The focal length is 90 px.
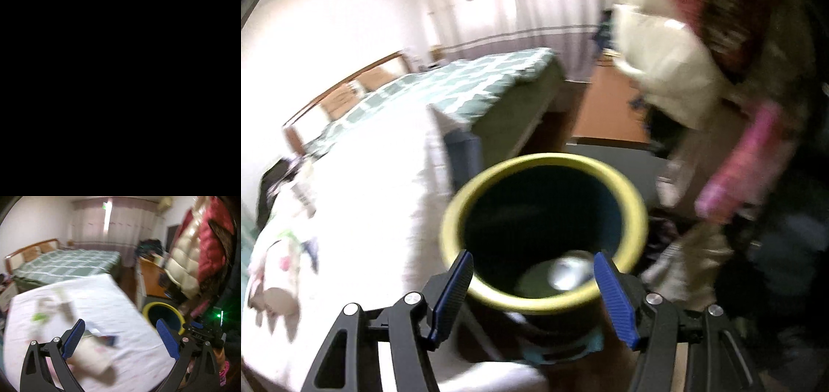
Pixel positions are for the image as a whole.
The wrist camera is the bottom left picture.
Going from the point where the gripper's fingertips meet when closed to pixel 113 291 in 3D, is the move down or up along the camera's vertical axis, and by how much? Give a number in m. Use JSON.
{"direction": "up", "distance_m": 0.051}

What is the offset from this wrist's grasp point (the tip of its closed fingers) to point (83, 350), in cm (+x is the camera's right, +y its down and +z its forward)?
(-7.6, 8.2, 3.1)

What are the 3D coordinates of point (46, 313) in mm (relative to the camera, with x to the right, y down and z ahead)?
(-285, 70, 276)

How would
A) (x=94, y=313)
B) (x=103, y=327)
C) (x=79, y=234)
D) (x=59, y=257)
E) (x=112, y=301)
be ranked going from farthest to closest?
1. (x=79, y=234)
2. (x=59, y=257)
3. (x=112, y=301)
4. (x=94, y=313)
5. (x=103, y=327)

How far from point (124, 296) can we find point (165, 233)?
99.51 inches

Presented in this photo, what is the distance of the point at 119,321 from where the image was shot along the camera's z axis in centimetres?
30.7

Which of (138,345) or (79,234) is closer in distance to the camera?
(138,345)

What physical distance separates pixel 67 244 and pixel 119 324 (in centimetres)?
367.7

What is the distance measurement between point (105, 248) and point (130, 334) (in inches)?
118.23

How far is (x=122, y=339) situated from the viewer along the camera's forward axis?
0.25m

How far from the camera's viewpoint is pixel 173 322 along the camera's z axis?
44.8 cm

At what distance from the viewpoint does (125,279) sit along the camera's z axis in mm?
2319

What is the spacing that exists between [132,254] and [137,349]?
2912mm

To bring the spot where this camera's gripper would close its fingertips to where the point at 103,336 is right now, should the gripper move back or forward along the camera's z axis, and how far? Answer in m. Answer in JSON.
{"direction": "forward", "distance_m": 0.092}

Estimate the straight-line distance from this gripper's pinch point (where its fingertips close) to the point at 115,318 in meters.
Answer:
0.19

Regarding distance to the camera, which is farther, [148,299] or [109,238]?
[109,238]

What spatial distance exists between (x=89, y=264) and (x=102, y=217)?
2.27 m

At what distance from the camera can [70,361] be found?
147 mm

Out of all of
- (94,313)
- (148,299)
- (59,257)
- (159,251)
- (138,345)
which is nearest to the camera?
(138,345)

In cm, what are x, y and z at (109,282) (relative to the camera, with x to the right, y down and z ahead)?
(-5.4, -6.6, 48.3)

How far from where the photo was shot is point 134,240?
2.49m

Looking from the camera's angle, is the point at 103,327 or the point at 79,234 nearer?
the point at 103,327

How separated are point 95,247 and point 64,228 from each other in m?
1.43

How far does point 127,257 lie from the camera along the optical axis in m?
2.80

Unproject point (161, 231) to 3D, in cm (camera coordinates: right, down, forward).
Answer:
(123.7, -191.7, 205.3)

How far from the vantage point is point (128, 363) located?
191 mm

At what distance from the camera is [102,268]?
1076 millimetres
